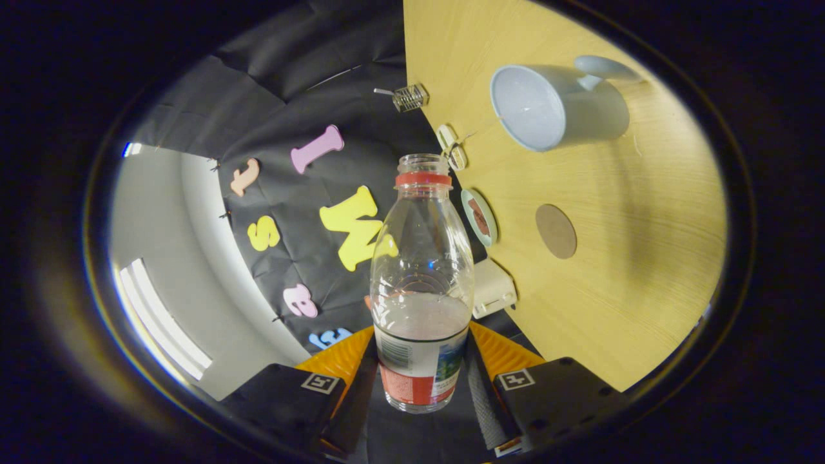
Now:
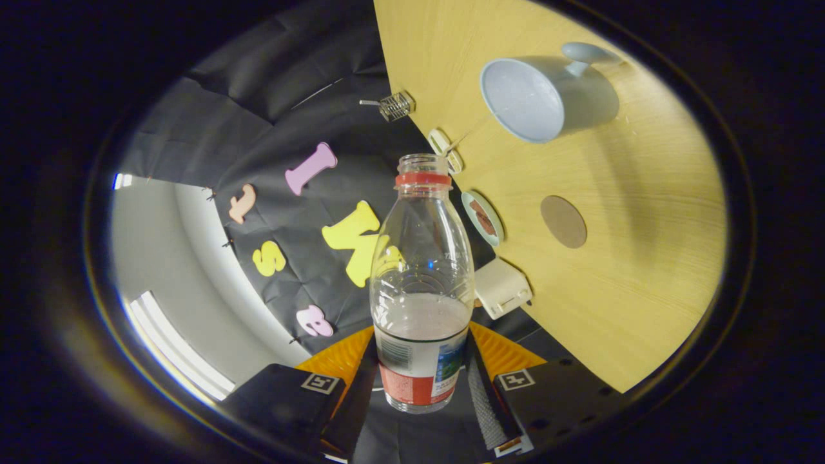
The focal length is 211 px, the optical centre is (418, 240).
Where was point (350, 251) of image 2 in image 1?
[345, 234]
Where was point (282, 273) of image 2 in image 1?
[275, 249]
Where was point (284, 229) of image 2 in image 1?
[283, 206]
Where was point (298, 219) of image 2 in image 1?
[298, 197]
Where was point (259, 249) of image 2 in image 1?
[255, 223]
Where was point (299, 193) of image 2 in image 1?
[302, 172]
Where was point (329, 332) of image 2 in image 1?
[313, 313]
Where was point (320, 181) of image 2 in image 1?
[324, 162]
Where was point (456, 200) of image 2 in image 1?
[455, 199]
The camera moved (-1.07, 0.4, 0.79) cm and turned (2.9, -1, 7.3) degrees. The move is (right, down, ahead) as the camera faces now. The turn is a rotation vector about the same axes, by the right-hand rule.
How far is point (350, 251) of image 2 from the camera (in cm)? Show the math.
Match in image 1: (345, 234)
Lens distortion: small
Corrected for the turn = (345, 234) rotated by (-2.9, 1, -7.3) degrees = (350, 254)
Shift in y = 254 − 251 = 3 px, too small to triangulate
Depth ≈ 94.1 cm
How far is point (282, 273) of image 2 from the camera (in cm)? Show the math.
Match in image 1: (275, 249)
Lens distortion: too large to triangulate
Depth ≈ 103.6 cm
